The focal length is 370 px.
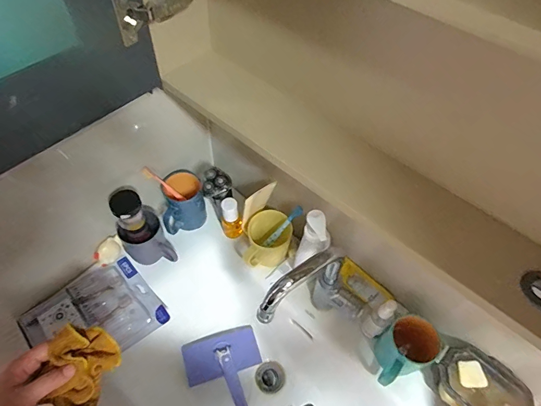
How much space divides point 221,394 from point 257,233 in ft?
1.16

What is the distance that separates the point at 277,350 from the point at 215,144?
0.49 m

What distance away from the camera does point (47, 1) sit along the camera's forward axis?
39.3 centimetres

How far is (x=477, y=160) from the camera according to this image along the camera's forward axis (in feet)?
1.75

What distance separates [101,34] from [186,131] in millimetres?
290

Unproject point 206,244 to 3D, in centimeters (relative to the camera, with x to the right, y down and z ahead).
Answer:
(-14.0, 9.1, 82.1)

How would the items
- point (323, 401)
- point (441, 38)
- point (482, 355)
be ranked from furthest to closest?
point (323, 401) > point (482, 355) > point (441, 38)

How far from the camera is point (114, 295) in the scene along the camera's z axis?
28.96 inches

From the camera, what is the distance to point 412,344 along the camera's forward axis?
608 mm

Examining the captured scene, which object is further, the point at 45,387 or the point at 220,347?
the point at 220,347

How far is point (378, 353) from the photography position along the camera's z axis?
0.68 m

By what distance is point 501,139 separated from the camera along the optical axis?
20.11 inches

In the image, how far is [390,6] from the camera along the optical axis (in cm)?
46.1

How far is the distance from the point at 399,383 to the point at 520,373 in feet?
0.65

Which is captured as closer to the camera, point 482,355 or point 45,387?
point 45,387

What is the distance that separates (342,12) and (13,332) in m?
0.74

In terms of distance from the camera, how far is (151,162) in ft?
2.40

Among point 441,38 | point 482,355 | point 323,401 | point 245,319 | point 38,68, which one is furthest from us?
point 245,319

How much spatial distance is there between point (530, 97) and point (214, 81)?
454 mm

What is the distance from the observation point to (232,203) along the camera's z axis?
2.489ft

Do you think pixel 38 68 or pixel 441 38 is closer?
pixel 38 68

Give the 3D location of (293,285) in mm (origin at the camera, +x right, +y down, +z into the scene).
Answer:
(32, 116, 526)

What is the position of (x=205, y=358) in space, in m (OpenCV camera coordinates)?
(-0.136, 0.325, 0.785)
